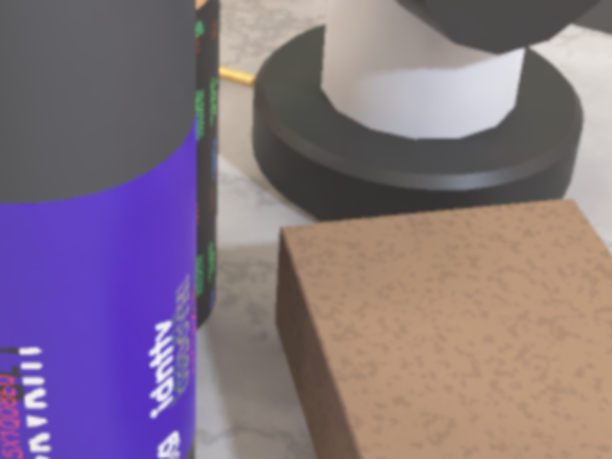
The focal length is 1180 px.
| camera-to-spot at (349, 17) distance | 0.470m |
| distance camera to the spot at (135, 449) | 0.305m |
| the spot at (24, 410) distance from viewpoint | 0.284m |
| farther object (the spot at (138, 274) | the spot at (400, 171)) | The spot at (400, 171) |
